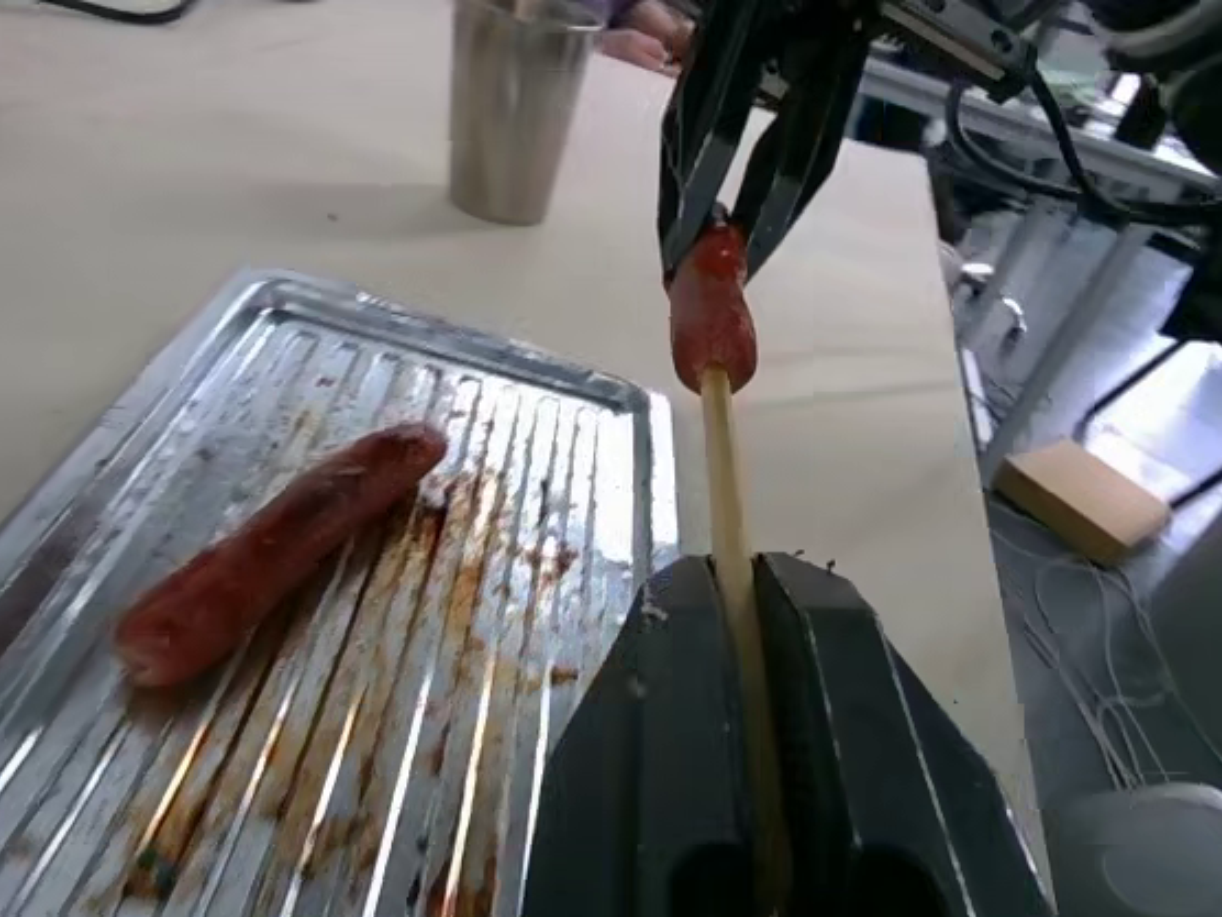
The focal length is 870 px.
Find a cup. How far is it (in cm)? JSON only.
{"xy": [519, 49], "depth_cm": 35.6}
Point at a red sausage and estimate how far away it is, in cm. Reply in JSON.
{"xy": [196, 614], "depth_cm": 16.8}
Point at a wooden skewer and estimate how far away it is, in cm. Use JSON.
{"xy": [719, 423], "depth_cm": 12.2}
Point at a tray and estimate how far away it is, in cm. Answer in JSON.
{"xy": [264, 858], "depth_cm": 14.3}
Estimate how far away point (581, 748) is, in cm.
6.7
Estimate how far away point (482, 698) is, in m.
0.182
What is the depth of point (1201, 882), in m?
0.338
